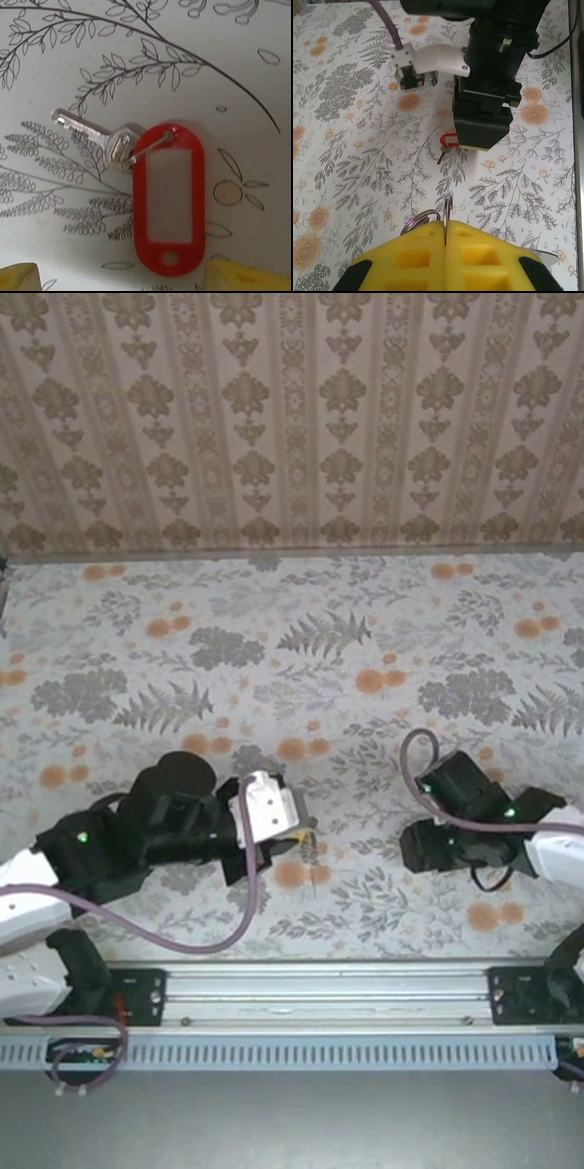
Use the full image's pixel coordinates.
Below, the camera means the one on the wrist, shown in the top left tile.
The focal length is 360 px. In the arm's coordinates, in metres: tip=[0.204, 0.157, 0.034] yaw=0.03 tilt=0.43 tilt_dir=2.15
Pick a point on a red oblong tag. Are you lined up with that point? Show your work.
Red oblong tag: pixel (169, 247)
Going straight down, the gripper lands at: (136, 248)
Offset right in the picture ≈ 0.010 m
Offset up in the picture ≈ 0.001 m
Picture right, in the arm's axes = (cos(yaw), sin(yaw)) = (cos(0.03), sin(0.03)) = (1.000, 0.030)
Picture up, in the arm's axes = (-sin(yaw), cos(yaw)) = (-0.030, 1.000)
Move = offset right × picture right + offset up × picture up = 0.010 × (1.000, 0.030) + 0.001 × (-0.030, 1.000) = (0.010, 0.001) m
New position = tip + move = (0.204, 0.157) + (0.010, 0.001) = (0.214, 0.158) m
Length of the move = √(0.010² + 0.001²) = 0.010 m
Lined up (within 0.02 m)? 0.010 < 0.02, so yes
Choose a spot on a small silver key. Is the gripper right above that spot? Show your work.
Small silver key: pixel (88, 127)
Going straight down, the gripper lands at: (136, 248)
Offset right in the picture ≈ -0.016 m
Offset up in the picture ≈ 0.038 m
Picture right, in the arm's axes = (cos(yaw), sin(yaw)) = (cos(0.03), sin(0.03)) = (1.000, 0.030)
Picture up, in the arm's axes = (-sin(yaw), cos(yaw)) = (-0.030, 1.000)
Move = offset right × picture right + offset up × picture up = -0.016 × (1.000, 0.030) + 0.038 × (-0.030, 1.000) = (-0.017, 0.038) m
New position = tip + move = (0.204, 0.157) + (-0.017, 0.038) = (0.187, 0.195) m
Length of the move = √((-0.017)² + 0.038²) = 0.042 m
Lined up (within 0.02 m)? 0.042 ≥ 0.02, so no
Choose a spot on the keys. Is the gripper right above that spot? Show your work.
Keys: pixel (168, 198)
Going straight down, the gripper lands at: (136, 248)
Offset right in the picture ≈ 0.010 m
Offset up in the picture ≈ 0.017 m
Picture right, in the arm's axes = (cos(yaw), sin(yaw)) = (cos(0.03), sin(0.03)) = (1.000, 0.030)
Picture up, in the arm's axes = (-sin(yaw), cos(yaw)) = (-0.030, 1.000)
Move = offset right × picture right + offset up × picture up = 0.010 × (1.000, 0.030) + 0.017 × (-0.030, 1.000) = (0.009, 0.017) m
New position = tip + move = (0.204, 0.157) + (0.009, 0.017) = (0.213, 0.174) m
Length of the move = √(0.009² + 0.017²) = 0.019 m
Lined up (within 0.02 m)? 0.019 < 0.02, so yes
